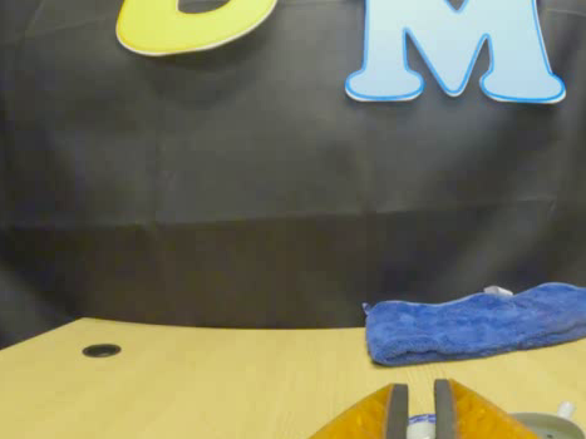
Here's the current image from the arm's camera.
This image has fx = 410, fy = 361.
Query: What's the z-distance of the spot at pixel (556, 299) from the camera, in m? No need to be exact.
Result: 0.50 m
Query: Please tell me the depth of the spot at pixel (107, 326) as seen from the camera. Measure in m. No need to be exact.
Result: 0.64 m
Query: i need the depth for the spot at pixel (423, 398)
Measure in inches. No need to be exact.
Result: 13 in
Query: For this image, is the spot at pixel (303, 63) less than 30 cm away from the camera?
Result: no
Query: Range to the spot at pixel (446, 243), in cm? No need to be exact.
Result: 60 cm
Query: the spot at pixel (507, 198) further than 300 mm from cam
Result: yes
